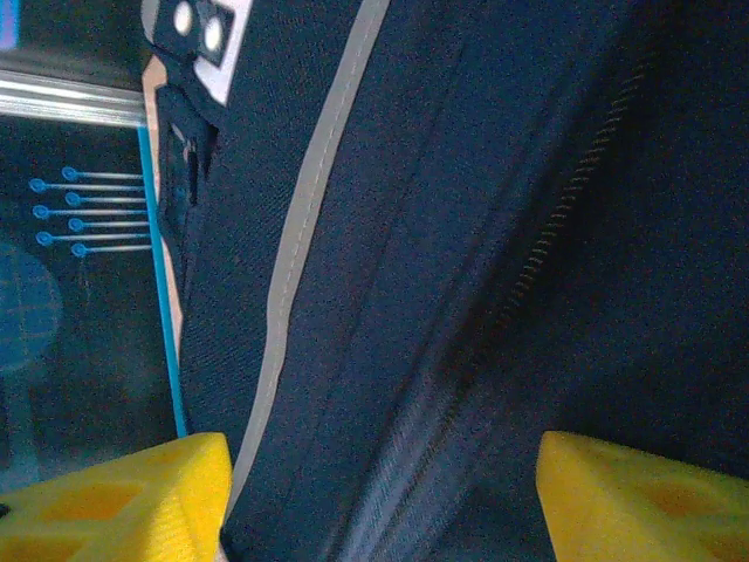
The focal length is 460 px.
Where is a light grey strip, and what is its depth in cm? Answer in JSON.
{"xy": [32, 96], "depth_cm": 61.5}
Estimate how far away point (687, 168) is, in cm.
7.5
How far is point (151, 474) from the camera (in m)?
0.07
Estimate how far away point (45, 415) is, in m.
0.62
